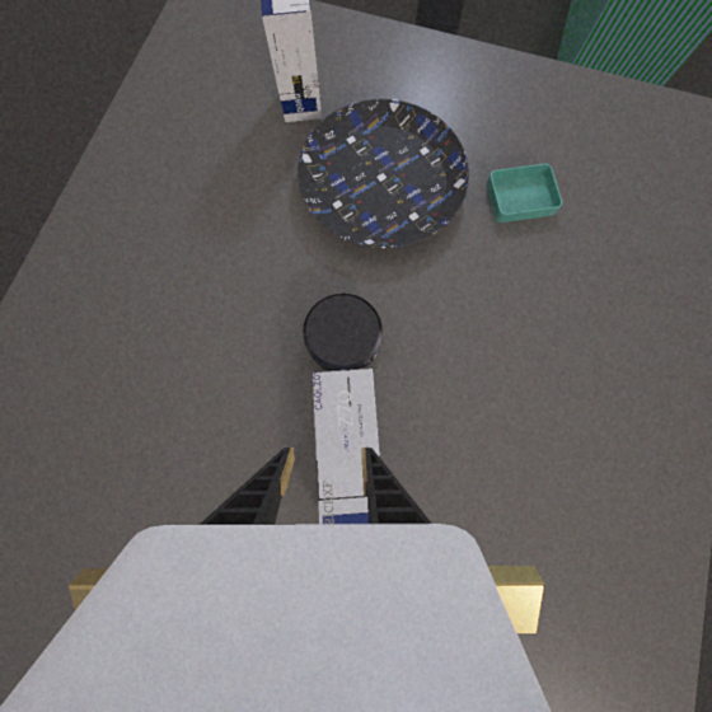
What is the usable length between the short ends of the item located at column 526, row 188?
74 millimeters

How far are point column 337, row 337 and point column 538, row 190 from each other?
320 millimeters

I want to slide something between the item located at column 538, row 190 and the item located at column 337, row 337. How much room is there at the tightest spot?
197 millimeters

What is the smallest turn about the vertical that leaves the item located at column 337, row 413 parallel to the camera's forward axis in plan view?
4°

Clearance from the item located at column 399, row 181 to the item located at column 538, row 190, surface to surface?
29 millimeters

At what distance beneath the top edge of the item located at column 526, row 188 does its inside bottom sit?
15 millimeters

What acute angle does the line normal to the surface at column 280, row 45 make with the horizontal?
0°

